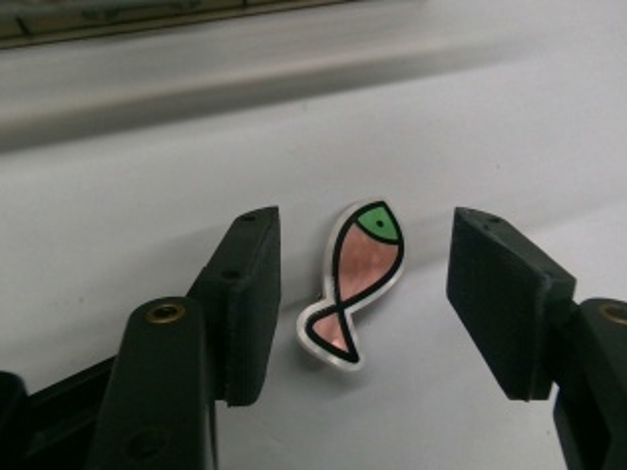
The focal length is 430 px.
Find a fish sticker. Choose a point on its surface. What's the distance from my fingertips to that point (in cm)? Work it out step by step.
Where the fingertips would meet: at (375, 246), depth ≈ 11.2 cm
Fish sticker: at (363, 253), depth ≈ 12.6 cm
Ahead = object depth − fingertip depth = 12.6 − 11.2 = 1.4 cm
Right of the fingertips ≈ -0.2 cm
Down from the fingertips ≈ 0.2 cm
Total distance = √(ahead² + right² + down²) = √(1.4² + (-0.2)² + 0.2²) = 1.4 cm
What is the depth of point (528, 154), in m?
0.16
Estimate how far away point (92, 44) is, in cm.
14.0
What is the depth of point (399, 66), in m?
0.16
